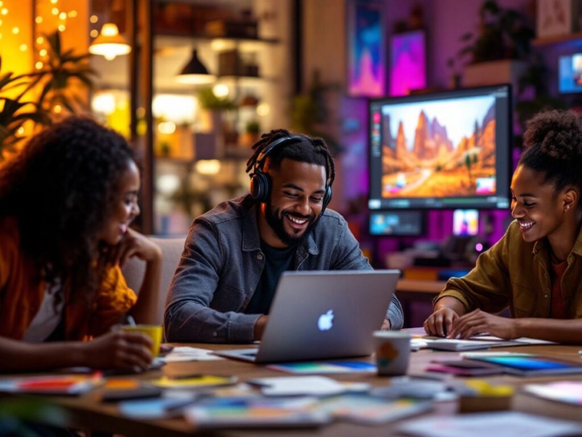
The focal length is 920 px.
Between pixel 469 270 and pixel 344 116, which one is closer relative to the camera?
pixel 469 270

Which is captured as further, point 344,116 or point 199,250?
point 344,116

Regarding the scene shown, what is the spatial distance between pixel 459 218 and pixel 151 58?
8.40 feet

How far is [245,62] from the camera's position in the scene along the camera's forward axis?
706cm

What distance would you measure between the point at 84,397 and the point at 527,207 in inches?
53.0

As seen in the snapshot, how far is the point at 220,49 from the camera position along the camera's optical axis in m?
7.11

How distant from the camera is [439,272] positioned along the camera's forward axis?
4281mm

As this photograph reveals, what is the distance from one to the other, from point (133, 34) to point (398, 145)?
242cm

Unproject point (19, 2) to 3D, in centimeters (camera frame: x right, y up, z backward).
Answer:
(-136, 108, -460)

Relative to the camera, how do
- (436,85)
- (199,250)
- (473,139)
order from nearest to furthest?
(199,250) < (473,139) < (436,85)

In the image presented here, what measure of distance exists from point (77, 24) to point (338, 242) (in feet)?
9.98

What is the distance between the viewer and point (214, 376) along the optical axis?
1.53 m

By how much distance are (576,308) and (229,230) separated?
904 millimetres

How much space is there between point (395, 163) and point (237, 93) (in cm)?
290

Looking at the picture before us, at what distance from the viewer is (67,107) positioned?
3.52 metres

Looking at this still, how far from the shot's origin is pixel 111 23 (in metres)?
5.95

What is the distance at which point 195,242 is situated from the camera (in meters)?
2.31

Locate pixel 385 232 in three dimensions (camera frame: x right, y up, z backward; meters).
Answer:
(0.51, -0.07, -4.93)

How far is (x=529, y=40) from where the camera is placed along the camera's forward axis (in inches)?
211

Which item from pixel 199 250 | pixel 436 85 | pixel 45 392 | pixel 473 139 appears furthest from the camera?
pixel 436 85

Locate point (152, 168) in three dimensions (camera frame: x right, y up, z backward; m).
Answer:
(-0.96, 0.34, -6.38)

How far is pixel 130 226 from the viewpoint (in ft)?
19.2

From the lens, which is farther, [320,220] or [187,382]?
[320,220]
